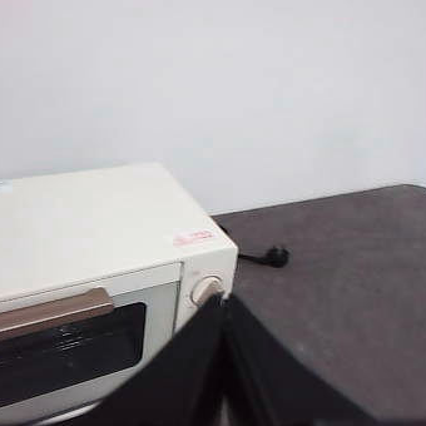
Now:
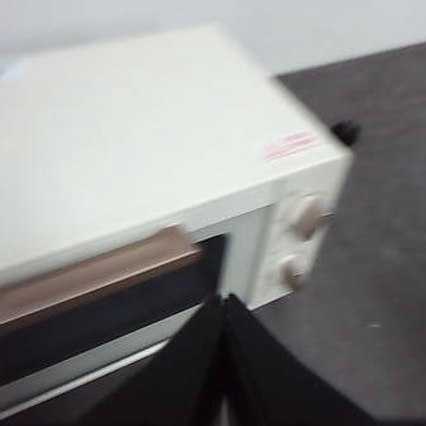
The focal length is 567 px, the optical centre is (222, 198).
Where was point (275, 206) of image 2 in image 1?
[181, 282]
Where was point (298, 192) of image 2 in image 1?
[200, 273]
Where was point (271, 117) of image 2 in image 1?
[185, 221]
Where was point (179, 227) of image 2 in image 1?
[105, 289]
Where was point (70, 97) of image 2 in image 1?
[41, 205]
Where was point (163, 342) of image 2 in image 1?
[98, 403]
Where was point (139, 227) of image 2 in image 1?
[73, 285]
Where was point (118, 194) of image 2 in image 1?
[62, 264]
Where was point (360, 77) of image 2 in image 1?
[298, 215]
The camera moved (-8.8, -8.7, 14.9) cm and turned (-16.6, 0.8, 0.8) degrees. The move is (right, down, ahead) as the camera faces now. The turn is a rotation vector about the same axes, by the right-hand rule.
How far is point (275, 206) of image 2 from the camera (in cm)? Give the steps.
Same point in image 1: (181, 282)
Lens distortion: small
Corrected for the turn = (181, 282) rotated by (16.6, -0.8, -0.8) degrees = (173, 117)
Disparity in x = 173 - 275 = -102 px
Pixels from centre = 173 - 222 = -49 px
Depth = (focal length * move right - pixels from centre * move ahead) / disparity = (567 * (-8.8) - (-49) * 14.9) / (-102) = (-4989.6 - (-730.1)) / (-102) = -4259.5 / (-102) = 41.8 cm
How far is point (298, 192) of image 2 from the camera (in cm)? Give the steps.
Same point in image 1: (200, 273)
Lens distortion: small
Corrected for the turn = (200, 273) rotated by (16.6, -0.8, -0.8) degrees = (192, 108)
Disparity in x = 192 - 298 = -106 px
Pixels from centre = 192 - 222 = -30 px
Depth = (focal length * move right - pixels from centre * move ahead) / disparity = (567 * (-8.8) - (-30) * 14.9) / (-106) = (-4989.6 - (-447)) / (-106) = -4542.6 / (-106) = 42.9 cm
